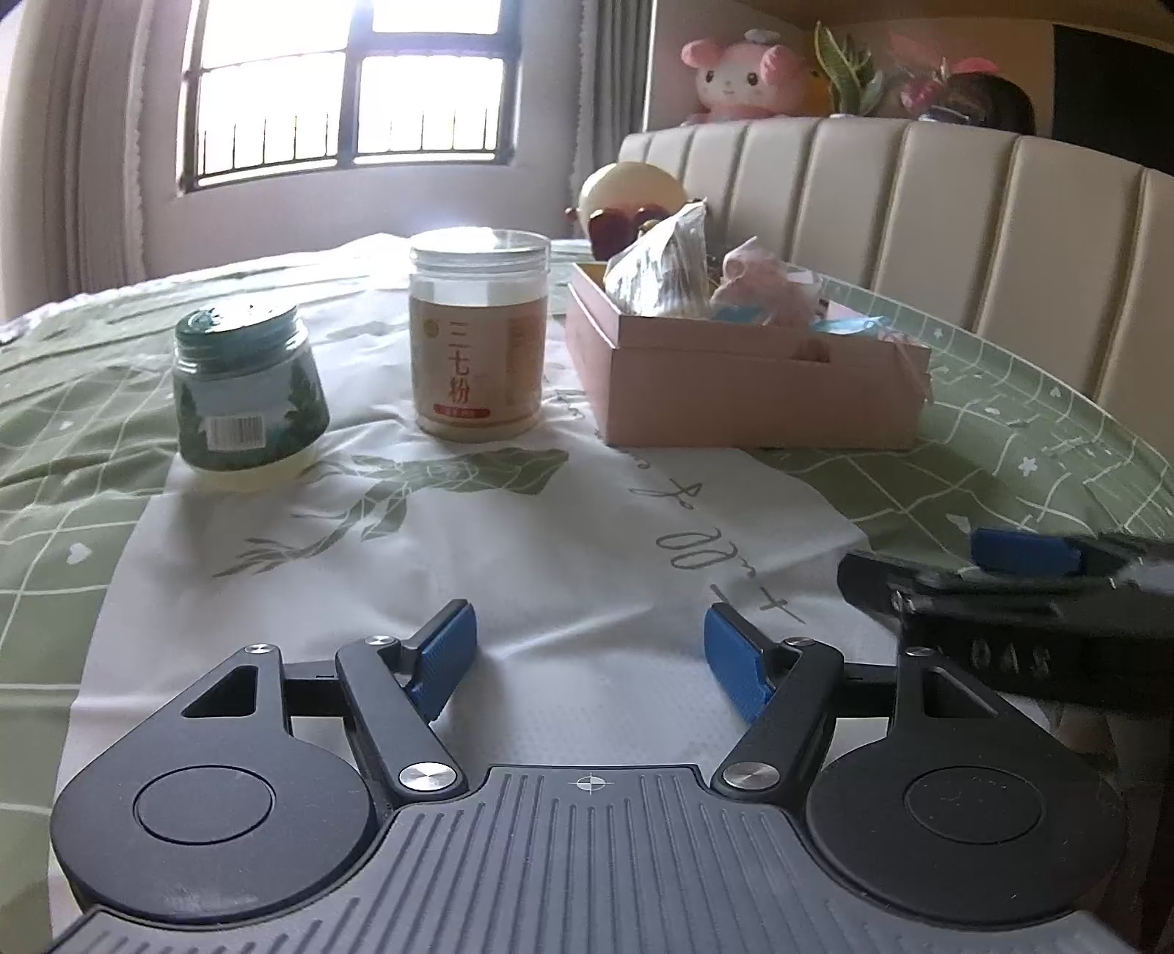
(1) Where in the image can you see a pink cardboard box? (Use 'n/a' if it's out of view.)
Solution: 734,397
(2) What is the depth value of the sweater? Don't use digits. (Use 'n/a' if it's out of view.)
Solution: n/a
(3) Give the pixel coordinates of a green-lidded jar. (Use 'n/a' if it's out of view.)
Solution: 245,389
